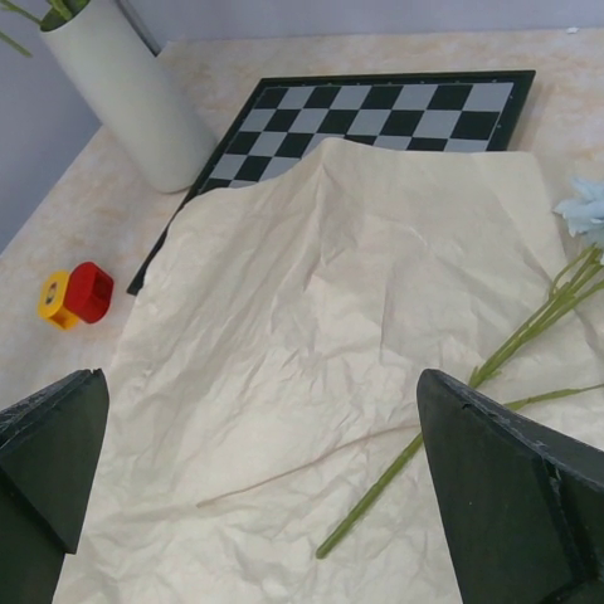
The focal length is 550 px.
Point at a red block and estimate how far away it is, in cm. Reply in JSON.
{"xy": [88, 296], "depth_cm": 57.7}
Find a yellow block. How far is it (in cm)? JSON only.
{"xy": [54, 313], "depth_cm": 58.9}
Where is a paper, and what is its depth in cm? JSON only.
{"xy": [355, 273], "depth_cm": 43.0}
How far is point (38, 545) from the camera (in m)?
0.105
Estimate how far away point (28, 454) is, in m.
0.100
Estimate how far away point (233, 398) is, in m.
0.435
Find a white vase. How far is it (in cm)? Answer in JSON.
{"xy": [144, 110], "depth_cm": 56.2}
